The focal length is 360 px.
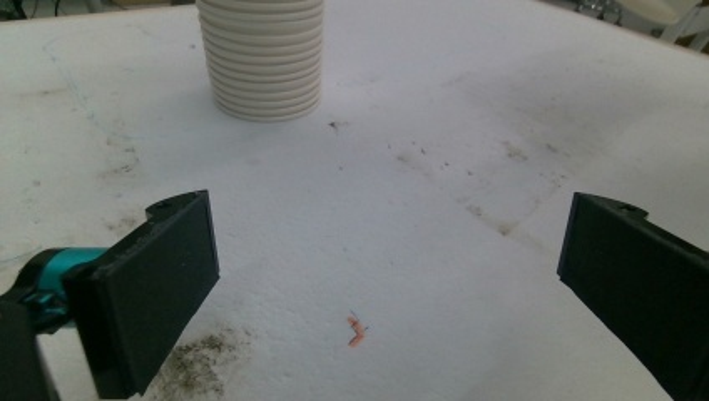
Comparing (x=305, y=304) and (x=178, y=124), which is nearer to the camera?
(x=305, y=304)

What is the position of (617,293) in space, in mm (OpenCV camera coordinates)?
(58, 20, 79)

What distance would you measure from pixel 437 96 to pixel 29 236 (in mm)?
258

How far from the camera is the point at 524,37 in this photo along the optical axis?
422 mm

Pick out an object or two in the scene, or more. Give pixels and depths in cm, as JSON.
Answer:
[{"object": "small orange scrap", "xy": [357, 331], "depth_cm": 13.3}]

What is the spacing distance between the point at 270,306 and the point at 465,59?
1.010 ft

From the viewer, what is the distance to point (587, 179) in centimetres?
22.2

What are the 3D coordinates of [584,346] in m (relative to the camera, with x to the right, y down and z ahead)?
(0.089, 0.057, 0.139)

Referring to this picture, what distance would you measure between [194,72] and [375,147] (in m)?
0.15

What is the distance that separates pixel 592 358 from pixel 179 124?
0.774ft

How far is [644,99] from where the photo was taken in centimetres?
32.8

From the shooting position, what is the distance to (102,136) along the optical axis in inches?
7.92

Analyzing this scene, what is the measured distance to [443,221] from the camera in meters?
0.18

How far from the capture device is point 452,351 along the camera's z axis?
131 millimetres

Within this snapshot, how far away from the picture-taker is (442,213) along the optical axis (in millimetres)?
185

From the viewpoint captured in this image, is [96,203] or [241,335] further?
[96,203]

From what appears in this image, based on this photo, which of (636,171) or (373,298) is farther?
(636,171)

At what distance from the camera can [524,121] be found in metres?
0.27
